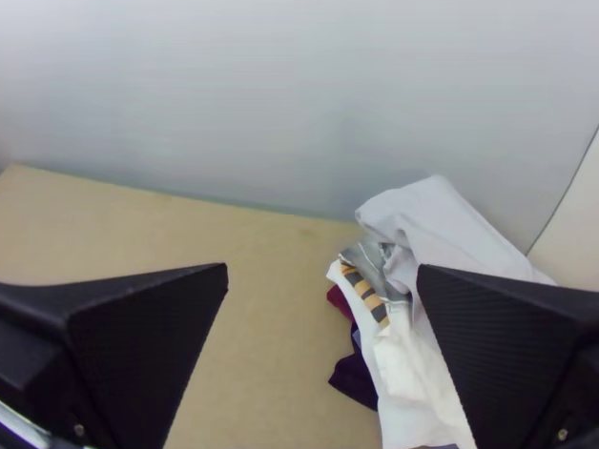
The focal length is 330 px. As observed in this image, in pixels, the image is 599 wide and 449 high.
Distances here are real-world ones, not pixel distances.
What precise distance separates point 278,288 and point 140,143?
41.7 cm

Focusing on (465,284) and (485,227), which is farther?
(485,227)

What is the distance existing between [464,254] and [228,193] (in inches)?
19.67

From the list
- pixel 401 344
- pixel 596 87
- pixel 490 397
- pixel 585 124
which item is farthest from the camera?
pixel 585 124

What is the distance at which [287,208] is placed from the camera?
0.69 meters

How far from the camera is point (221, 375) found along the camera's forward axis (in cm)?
40.2

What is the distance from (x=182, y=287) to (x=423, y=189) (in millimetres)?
383

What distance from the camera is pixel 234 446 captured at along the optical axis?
1.091ft

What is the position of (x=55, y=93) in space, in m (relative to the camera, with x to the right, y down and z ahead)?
(-0.562, -0.272, 0.546)

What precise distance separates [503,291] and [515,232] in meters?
0.80

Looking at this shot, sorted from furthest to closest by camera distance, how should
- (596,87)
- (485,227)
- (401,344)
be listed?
(596,87) > (485,227) > (401,344)

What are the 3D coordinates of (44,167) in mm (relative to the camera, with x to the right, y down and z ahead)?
(-706, -130, 688)

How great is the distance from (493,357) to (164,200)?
0.66 meters

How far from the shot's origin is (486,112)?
0.49 m

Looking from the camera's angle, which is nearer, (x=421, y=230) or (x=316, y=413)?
(x=421, y=230)

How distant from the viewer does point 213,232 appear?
58.4 cm

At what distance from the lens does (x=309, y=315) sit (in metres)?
0.48

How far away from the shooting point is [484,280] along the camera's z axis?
72mm

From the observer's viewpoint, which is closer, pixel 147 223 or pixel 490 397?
pixel 490 397

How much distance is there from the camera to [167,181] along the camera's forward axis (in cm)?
67.9

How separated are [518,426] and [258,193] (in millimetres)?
646

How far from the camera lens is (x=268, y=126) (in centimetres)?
56.6

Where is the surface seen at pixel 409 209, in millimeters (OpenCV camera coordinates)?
(126, -16, 362)
